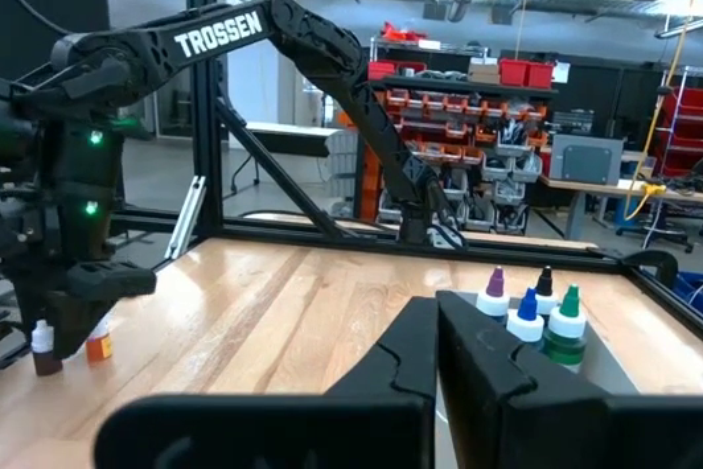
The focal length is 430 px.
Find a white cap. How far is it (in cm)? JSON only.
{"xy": [42, 332], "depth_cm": 36.2}
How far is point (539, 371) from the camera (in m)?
0.07
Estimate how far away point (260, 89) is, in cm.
476.0
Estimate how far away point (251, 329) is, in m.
0.47
